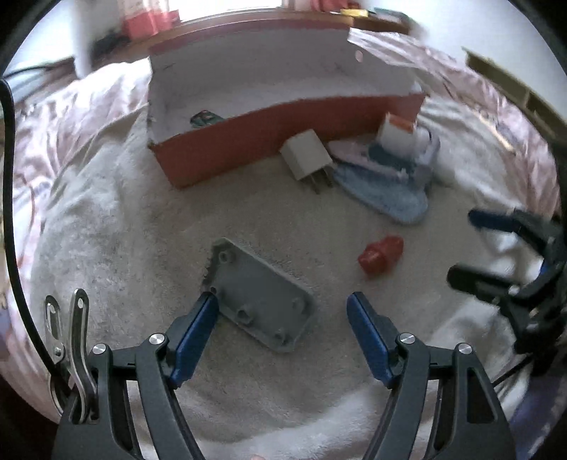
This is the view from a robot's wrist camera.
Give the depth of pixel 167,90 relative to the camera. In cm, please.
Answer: 19.5 cm.
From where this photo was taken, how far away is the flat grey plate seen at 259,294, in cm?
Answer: 11.4 cm.
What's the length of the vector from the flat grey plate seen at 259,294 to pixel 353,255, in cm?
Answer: 6.6 cm.
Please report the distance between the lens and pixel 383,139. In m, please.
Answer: 0.156 m.
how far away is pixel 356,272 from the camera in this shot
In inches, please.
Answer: 5.2 in.
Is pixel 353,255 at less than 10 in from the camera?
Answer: Yes.
